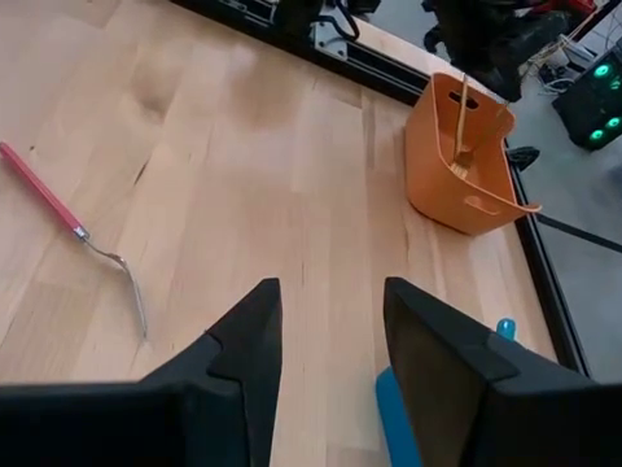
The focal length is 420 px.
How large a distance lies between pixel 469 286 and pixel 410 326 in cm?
43.3

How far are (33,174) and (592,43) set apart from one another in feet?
14.87

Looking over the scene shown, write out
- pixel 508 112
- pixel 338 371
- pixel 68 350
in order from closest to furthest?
pixel 68 350
pixel 338 371
pixel 508 112

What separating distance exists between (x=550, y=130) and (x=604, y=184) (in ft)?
1.72

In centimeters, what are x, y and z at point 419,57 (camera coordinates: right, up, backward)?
(18.7, 30.5, -73.8)

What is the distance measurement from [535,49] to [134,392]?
17.19 inches

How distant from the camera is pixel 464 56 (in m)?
0.44

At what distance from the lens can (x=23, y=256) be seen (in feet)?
0.95

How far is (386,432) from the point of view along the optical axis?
341 mm

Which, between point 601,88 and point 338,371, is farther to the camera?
point 601,88

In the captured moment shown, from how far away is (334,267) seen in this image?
1.359ft

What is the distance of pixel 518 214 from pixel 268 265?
0.963 feet

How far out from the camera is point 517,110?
120.71 inches

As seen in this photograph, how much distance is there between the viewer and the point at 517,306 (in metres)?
0.51

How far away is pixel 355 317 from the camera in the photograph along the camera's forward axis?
1.293 ft

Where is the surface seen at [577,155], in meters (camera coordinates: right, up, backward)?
(1.899, 0.561, -3.096)

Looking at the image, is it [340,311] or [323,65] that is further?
[323,65]

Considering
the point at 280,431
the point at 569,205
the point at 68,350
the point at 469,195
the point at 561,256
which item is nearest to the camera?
the point at 68,350

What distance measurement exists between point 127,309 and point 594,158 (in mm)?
3687

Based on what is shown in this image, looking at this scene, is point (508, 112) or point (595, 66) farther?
point (595, 66)

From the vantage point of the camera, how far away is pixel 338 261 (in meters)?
0.42

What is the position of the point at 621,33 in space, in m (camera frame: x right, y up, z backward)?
(2.485, 1.607, -3.492)

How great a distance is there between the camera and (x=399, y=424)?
32.6 cm
